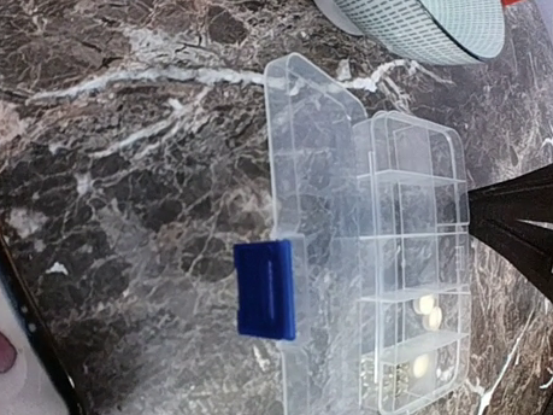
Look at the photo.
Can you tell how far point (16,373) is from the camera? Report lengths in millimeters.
78
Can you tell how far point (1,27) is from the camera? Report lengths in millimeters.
96
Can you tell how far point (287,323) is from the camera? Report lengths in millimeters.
98
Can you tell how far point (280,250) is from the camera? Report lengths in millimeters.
100
